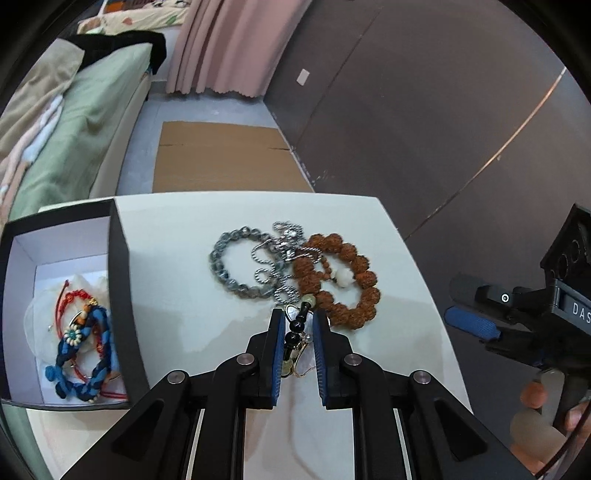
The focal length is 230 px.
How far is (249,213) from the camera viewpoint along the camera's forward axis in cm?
21.4

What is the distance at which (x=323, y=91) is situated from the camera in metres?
0.85

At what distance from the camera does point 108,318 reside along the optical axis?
0.09 meters

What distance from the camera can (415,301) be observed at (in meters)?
0.24

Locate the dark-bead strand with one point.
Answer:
(297, 325)

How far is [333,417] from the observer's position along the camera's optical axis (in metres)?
0.14

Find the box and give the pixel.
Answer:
[118, 295]

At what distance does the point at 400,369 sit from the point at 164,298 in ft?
0.71

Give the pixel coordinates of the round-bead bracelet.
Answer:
[229,266]

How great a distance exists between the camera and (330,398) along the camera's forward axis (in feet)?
0.22

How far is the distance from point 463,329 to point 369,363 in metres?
0.14

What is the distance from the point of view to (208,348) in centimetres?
13.9

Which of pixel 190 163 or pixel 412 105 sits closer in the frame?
pixel 412 105

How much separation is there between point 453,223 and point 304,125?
854mm

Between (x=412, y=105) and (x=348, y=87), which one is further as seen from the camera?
(x=348, y=87)

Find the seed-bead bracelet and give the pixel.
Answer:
(351, 281)

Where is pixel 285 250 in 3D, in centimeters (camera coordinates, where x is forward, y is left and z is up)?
(20.1, 1.1, 0.5)

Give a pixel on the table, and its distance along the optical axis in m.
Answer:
(177, 259), 0.161 m

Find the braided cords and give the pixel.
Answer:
[79, 355]

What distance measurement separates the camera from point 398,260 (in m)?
0.27

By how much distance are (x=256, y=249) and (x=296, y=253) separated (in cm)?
3.5

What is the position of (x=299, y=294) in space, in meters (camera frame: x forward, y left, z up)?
(0.186, -0.001, -0.031)

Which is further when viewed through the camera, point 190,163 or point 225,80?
point 225,80
